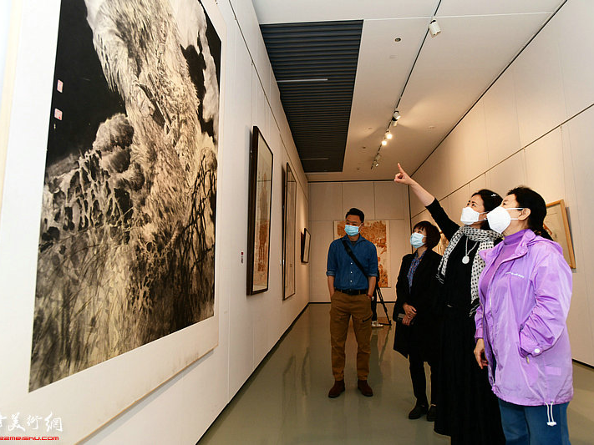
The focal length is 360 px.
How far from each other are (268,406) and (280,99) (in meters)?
5.21

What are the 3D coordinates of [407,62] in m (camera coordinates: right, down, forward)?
(1.75, -2.54, 5.70)

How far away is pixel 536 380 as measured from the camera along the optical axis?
61.8 inches

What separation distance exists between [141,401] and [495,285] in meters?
1.83

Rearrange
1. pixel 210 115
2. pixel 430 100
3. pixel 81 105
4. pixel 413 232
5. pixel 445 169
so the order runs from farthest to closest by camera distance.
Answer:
1. pixel 445 169
2. pixel 430 100
3. pixel 413 232
4. pixel 210 115
5. pixel 81 105

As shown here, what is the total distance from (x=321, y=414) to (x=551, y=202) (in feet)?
13.2

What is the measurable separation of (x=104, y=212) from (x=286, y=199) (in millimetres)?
5335

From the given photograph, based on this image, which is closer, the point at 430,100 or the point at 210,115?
the point at 210,115

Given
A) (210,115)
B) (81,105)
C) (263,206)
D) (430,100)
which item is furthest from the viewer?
(430,100)

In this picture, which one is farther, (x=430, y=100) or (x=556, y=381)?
(x=430, y=100)

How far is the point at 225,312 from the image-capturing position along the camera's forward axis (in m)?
3.03

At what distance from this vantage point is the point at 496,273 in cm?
181

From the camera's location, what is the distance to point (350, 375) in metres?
4.26

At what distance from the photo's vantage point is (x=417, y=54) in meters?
5.49

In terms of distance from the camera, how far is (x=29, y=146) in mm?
1059

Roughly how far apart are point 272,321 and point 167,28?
437 cm

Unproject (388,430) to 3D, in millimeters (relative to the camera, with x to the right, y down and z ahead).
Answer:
(703, 1590, 2754)

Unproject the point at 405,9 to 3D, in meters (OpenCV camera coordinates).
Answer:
(1.36, -2.66, 4.49)

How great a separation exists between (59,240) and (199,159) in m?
1.28

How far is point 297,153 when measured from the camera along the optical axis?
952 cm

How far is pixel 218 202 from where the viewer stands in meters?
2.80

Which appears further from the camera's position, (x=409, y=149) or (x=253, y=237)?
(x=409, y=149)

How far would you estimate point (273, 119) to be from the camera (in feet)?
18.9
